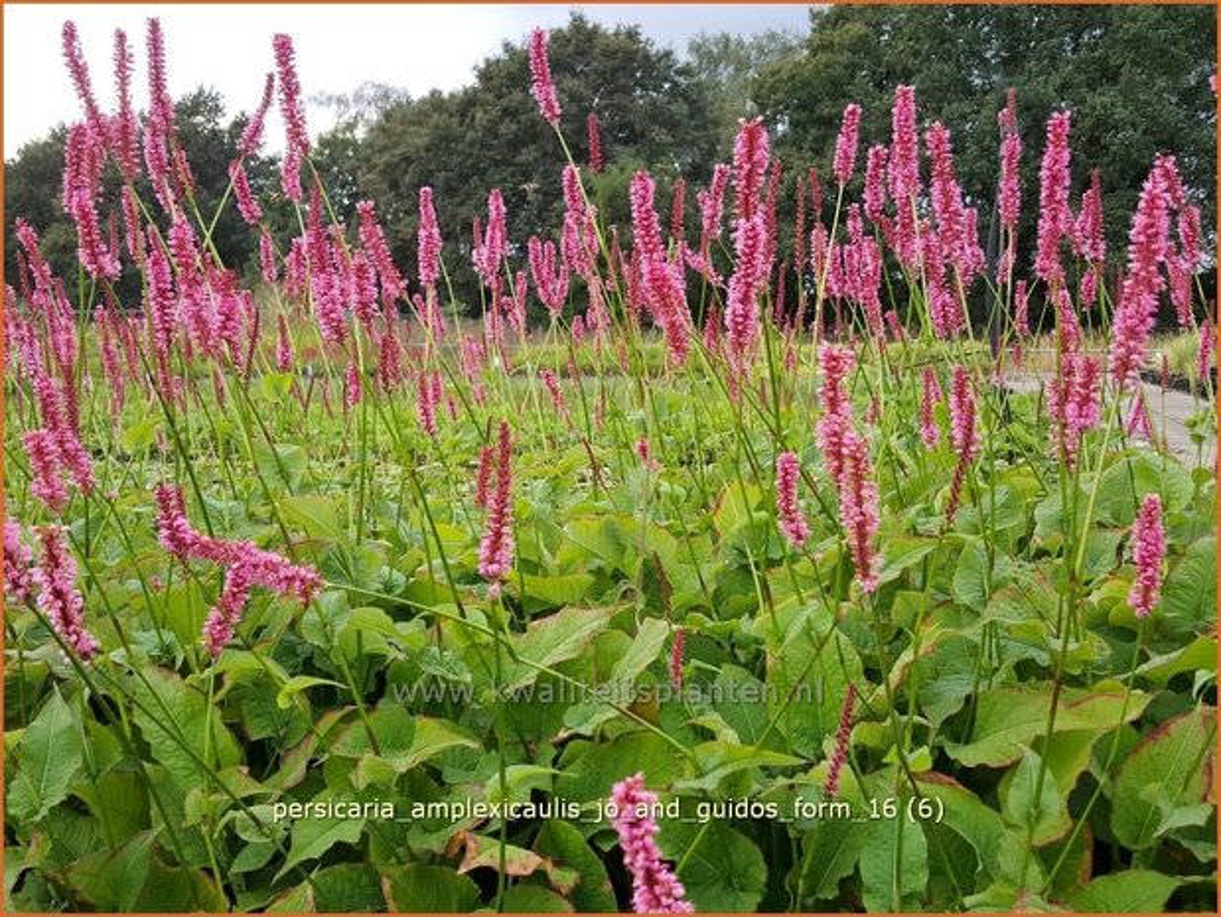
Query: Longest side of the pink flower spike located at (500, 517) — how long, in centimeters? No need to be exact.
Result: Probably 9 centimeters.
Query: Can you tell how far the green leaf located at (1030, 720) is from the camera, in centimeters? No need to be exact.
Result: Estimated at 97 centimeters.
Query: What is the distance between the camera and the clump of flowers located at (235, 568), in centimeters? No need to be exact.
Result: Roughly 88 centimeters from the viewpoint.
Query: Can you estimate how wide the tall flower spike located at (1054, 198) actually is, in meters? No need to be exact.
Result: Something like 0.02 meters.
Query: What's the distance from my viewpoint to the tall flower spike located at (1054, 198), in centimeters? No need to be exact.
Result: It's about 102 centimeters away.
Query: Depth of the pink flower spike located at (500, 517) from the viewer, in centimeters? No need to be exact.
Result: Close to 86 centimeters.
